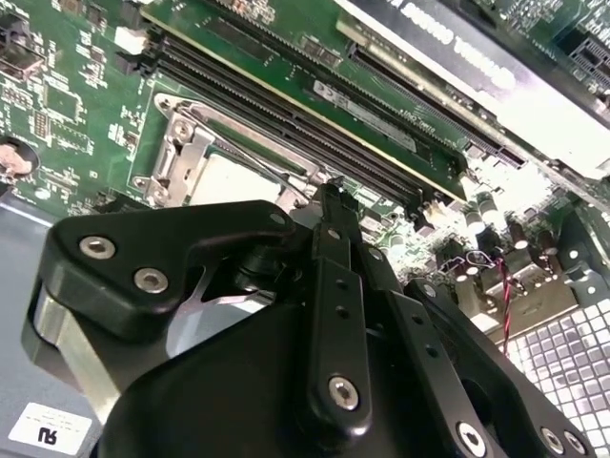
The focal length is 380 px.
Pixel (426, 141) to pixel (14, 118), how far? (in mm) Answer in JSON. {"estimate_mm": 204}
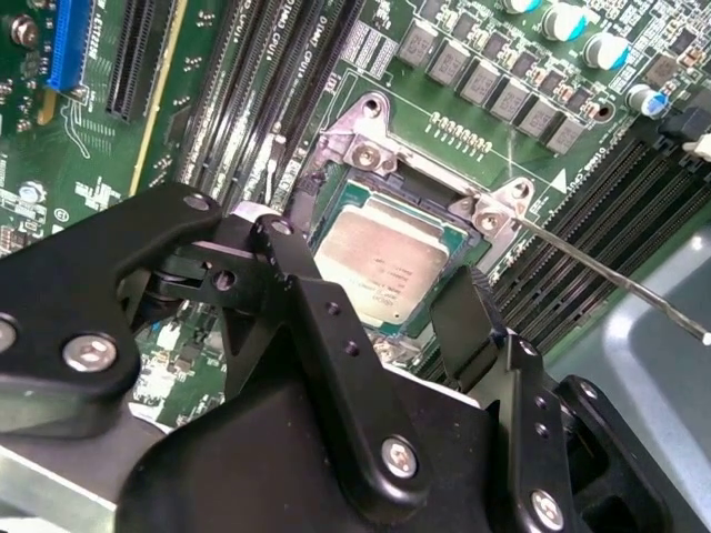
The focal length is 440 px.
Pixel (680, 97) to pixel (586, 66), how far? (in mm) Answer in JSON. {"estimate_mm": 29}
